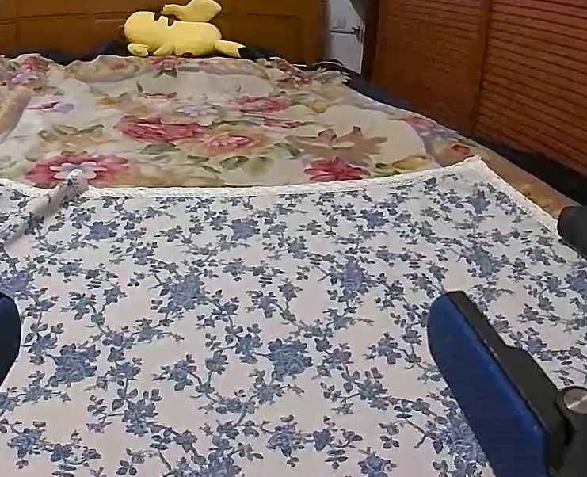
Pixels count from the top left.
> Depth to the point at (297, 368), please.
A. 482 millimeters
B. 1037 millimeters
A. 482 millimeters
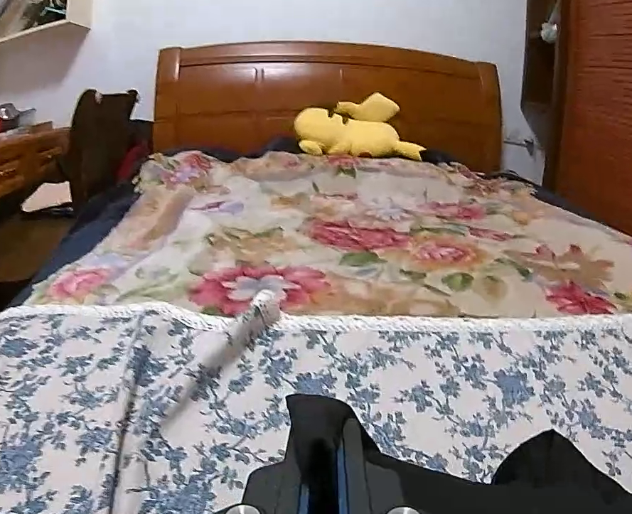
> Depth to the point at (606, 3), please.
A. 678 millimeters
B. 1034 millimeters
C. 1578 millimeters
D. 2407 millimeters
B. 1034 millimeters
